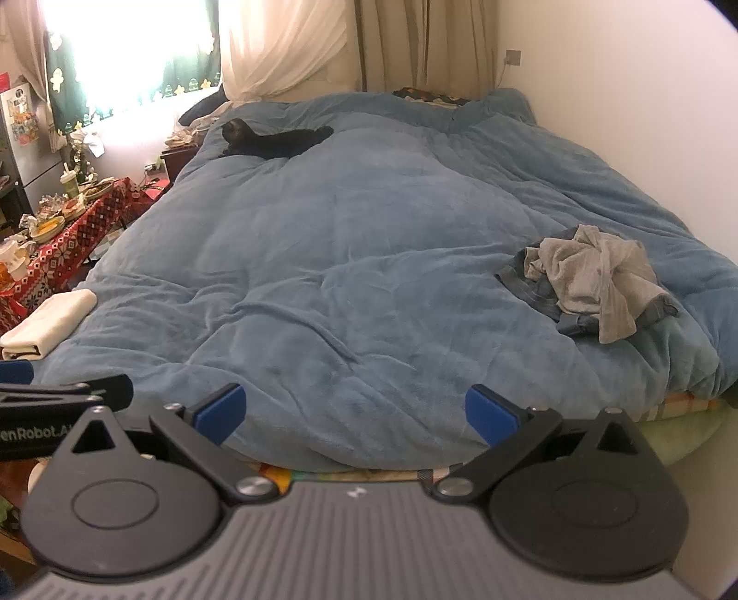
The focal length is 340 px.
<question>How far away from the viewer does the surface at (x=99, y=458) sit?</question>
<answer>6.1 centimetres.</answer>
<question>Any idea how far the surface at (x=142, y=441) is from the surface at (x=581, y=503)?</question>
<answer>11.9 centimetres.</answer>
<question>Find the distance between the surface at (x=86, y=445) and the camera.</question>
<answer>7.2 centimetres.</answer>
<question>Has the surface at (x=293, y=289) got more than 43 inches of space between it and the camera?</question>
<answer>No.</answer>
